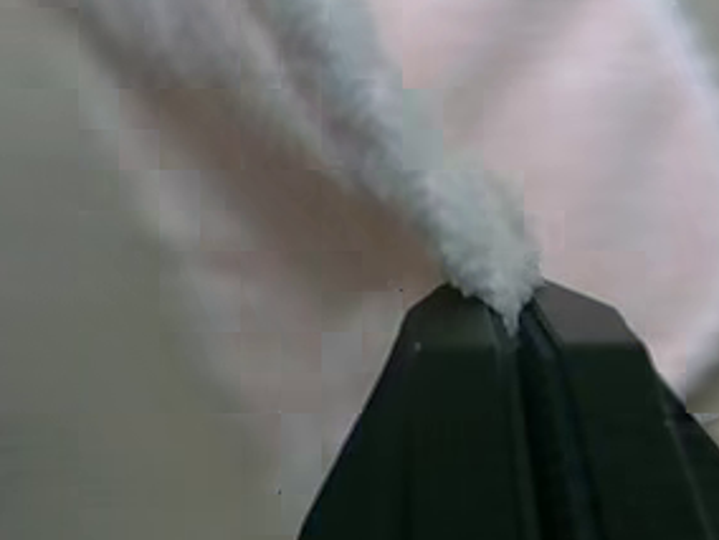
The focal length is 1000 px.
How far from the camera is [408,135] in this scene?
9.4 centimetres

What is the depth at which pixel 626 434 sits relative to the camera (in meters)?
0.070

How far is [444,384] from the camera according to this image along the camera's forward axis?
2.91 inches

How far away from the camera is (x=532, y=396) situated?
0.076 meters

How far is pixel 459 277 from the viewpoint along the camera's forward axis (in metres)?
0.089

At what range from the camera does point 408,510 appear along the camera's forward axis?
0.065 meters

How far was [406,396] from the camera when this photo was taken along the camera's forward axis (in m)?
0.073

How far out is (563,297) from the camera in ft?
0.292

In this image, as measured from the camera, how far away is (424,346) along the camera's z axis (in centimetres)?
7.8
